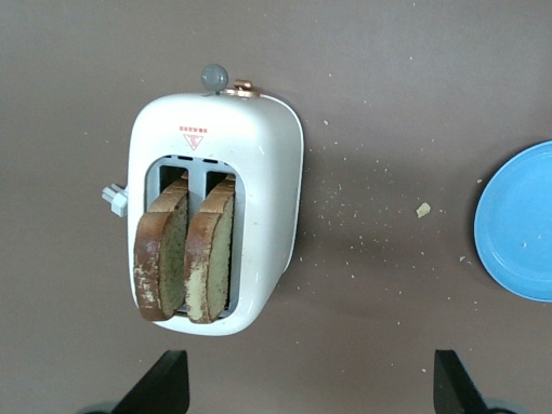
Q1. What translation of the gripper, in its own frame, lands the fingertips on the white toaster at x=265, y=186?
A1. 5.3 cm left; 5.8 cm up; 20.1 cm forward

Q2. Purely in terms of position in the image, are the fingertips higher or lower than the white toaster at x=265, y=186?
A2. lower

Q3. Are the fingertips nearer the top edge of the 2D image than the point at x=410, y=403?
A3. yes

